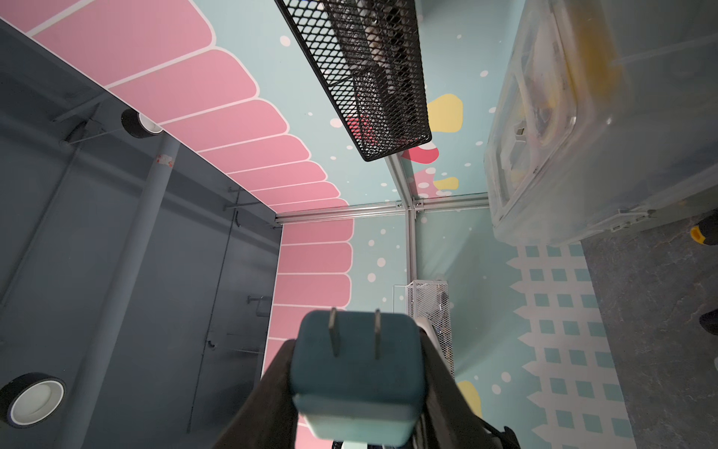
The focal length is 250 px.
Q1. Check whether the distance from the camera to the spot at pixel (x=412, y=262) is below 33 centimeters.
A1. no

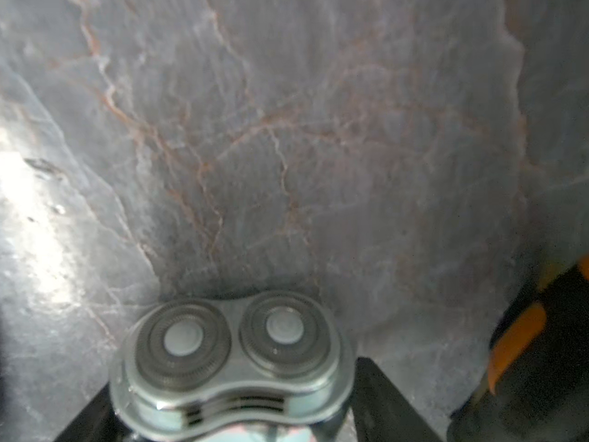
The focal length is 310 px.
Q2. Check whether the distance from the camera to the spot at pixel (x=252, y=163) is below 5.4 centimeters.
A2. no

